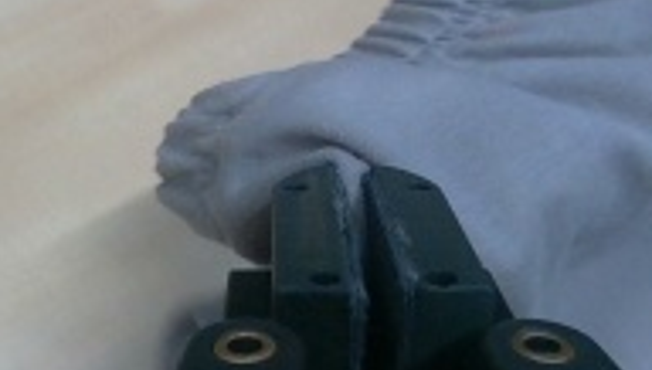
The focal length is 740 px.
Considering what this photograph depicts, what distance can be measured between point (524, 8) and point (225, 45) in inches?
4.19

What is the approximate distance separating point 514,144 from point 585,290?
0.291 ft

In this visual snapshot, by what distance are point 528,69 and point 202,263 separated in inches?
3.80

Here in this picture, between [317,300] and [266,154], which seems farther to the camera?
[266,154]

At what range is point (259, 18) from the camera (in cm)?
25.5

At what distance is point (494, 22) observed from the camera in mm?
171

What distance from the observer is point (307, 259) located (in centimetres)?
8.3

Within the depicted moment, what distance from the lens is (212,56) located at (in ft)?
0.794

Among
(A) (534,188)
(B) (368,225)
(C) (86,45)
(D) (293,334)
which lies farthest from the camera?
(C) (86,45)

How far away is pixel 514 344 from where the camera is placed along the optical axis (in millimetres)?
73

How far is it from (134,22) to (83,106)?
0.040 metres

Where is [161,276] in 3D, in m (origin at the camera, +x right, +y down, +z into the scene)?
(-0.044, 0.024, 0.194)

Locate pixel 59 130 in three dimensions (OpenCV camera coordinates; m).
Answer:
(-0.081, -0.016, 0.219)

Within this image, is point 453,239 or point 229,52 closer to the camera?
point 453,239

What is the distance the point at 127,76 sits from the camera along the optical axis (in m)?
0.234

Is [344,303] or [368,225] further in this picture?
[368,225]

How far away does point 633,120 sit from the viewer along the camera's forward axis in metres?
0.147

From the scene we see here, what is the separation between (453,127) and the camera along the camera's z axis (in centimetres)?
12.8

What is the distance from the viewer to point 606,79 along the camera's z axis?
0.152m

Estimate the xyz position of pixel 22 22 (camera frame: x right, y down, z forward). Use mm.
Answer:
(-103, -55, 245)

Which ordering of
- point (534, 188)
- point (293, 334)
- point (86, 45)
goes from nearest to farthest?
1. point (293, 334)
2. point (534, 188)
3. point (86, 45)

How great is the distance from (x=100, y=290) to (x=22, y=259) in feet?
0.077

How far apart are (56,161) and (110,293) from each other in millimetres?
48
